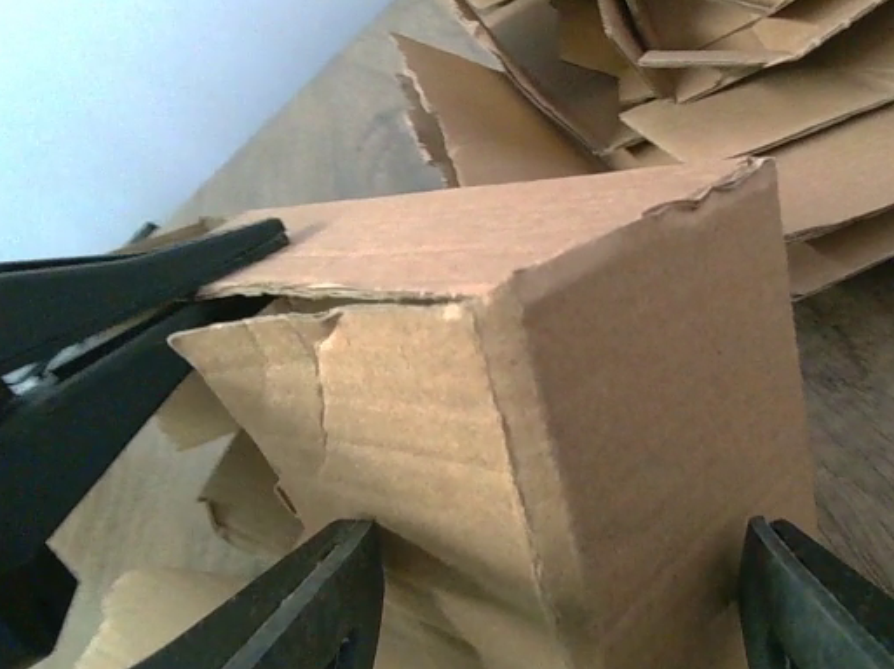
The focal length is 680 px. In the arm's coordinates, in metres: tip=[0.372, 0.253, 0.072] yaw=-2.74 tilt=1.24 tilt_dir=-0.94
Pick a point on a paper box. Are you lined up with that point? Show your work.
Paper box: pixel (535, 375)
Spot straight below the gripper: (560, 559)
Error right in the picture ≈ 0.021 m (measured in the arm's xy plane; from this camera angle, the point appears left of the landing spot)
Error up in the picture ≈ 0.001 m
Picture right, in the arm's axes = (cos(yaw), sin(yaw)) = (cos(-2.74), sin(-2.74)) = (-0.920, -0.391)
Picture up, in the arm's axes = (-sin(yaw), cos(yaw)) = (0.391, -0.920)
Move = error right × picture right + error up × picture up = 0.021 × (-0.920, -0.391) + 0.001 × (0.391, -0.920) = (-0.019, -0.009) m
Target = tip + move = (0.372, 0.253) + (-0.019, -0.009) = (0.353, 0.244) m
Distance to move = √((-0.019)² + (-0.009)²) = 0.021 m
Lined up (within 0.02 m)? 0.021 ≥ 0.02, so no
